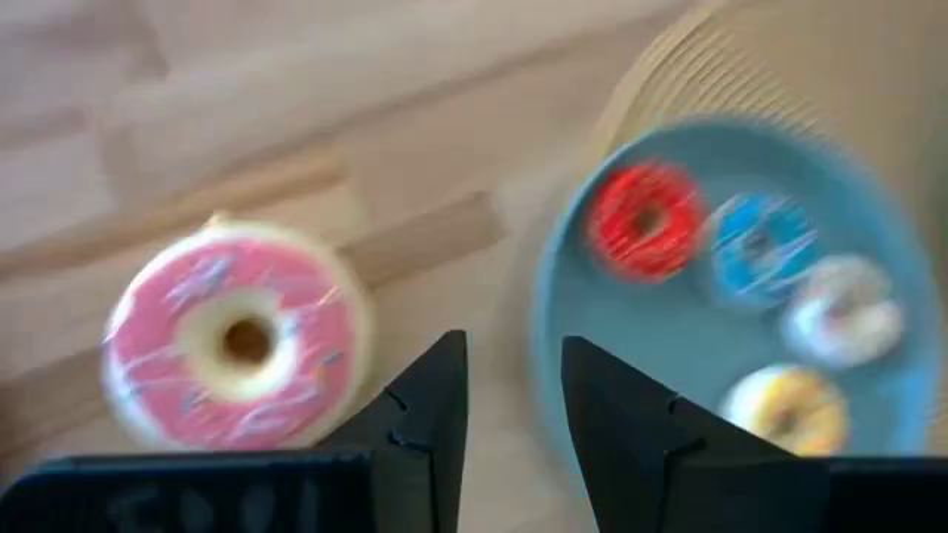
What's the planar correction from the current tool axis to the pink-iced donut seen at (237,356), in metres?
Move the gripper 0.092 m left and 0.027 m down.
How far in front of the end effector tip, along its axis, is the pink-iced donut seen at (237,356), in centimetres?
It's 4.6 cm.
